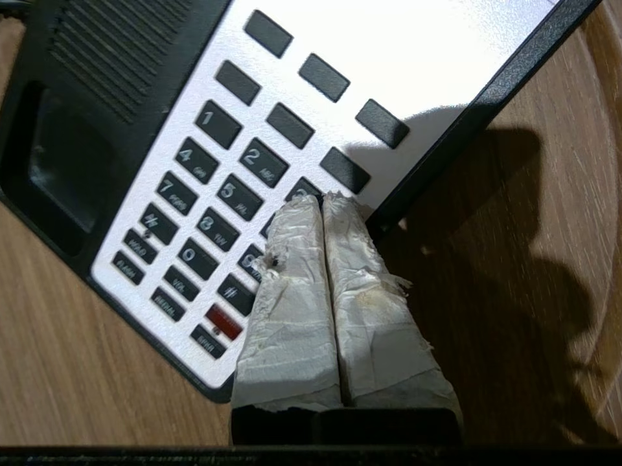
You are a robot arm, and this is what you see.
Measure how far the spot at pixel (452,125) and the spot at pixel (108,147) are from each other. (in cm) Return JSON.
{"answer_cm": 12.5}
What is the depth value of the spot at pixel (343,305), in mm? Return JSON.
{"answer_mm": 87}
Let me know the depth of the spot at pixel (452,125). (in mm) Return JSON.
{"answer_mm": 120}
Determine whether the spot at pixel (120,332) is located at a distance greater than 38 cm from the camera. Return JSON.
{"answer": false}
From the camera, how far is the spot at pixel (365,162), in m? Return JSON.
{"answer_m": 0.130}
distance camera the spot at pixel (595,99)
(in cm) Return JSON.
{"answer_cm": 13.9}
